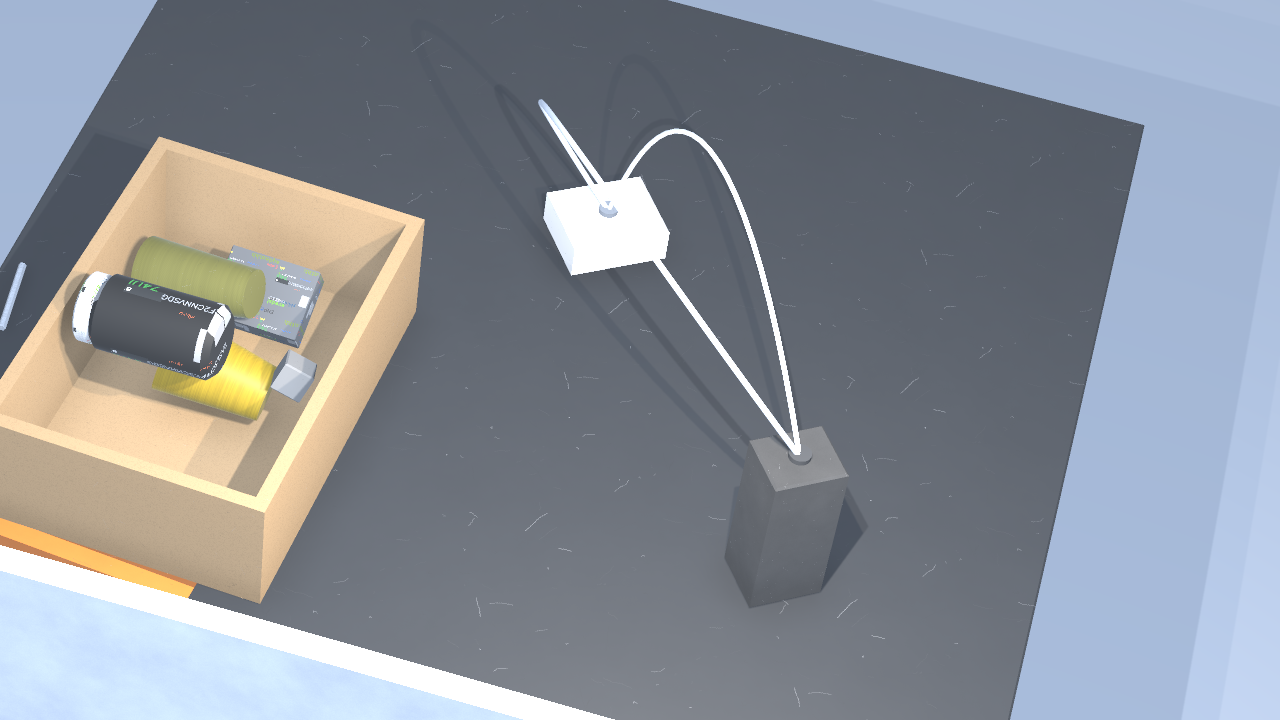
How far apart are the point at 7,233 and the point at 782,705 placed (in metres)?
1.520

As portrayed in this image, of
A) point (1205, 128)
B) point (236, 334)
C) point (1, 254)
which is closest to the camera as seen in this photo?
point (236, 334)

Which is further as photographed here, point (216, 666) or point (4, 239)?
point (4, 239)

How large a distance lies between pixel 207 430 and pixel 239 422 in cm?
3.0

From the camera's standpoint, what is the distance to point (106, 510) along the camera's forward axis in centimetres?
269.8

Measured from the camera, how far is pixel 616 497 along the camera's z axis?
2.852 metres

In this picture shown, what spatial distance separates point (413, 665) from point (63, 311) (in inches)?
31.13

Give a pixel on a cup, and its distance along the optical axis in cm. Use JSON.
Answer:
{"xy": [201, 275], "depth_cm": 287.6}

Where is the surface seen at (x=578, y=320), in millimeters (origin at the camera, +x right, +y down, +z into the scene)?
(-58, -37, 2998)

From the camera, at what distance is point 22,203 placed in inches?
153.63

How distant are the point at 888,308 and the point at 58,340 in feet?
2.610

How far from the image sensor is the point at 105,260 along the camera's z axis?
284.0 centimetres

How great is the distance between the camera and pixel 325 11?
3.256 m

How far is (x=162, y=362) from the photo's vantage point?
108.11 inches

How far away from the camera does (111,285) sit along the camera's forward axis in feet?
9.021

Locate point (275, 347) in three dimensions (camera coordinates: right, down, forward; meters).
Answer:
(-0.334, -0.011, 2.923)

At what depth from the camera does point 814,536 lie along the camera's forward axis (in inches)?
107.77

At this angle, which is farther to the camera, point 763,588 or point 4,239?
point 4,239
